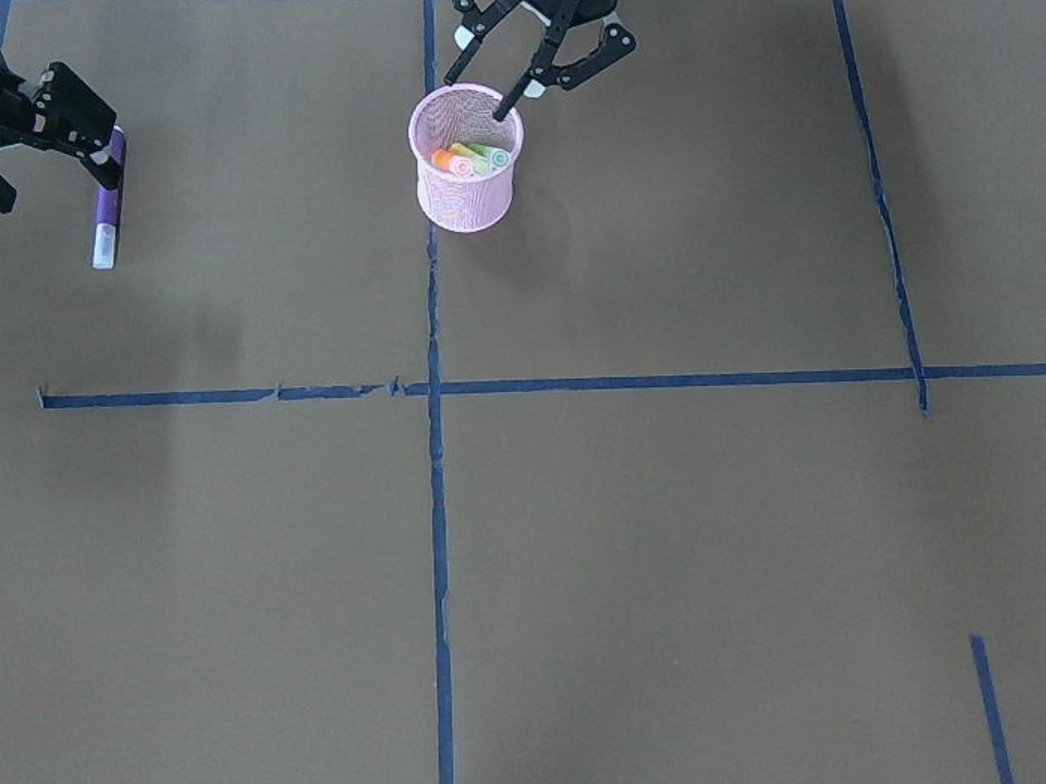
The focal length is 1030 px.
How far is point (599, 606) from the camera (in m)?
0.77
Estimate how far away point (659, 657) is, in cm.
75.7
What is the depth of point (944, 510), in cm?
81.1
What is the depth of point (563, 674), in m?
0.75
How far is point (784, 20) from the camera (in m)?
1.00
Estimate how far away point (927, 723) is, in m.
0.74
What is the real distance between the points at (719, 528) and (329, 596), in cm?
30.0
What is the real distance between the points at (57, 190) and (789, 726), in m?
0.72
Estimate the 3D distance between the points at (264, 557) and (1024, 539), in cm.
58.7
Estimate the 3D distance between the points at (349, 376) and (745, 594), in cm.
35.1
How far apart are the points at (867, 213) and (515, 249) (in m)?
0.32
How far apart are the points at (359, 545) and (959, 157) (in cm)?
63.4
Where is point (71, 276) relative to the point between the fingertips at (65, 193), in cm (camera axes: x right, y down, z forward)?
-3.5, 6.2, 9.5
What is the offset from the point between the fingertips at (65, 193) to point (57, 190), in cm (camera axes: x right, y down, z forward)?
-5.8, -1.1, 12.2
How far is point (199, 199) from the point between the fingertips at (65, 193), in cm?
14.1
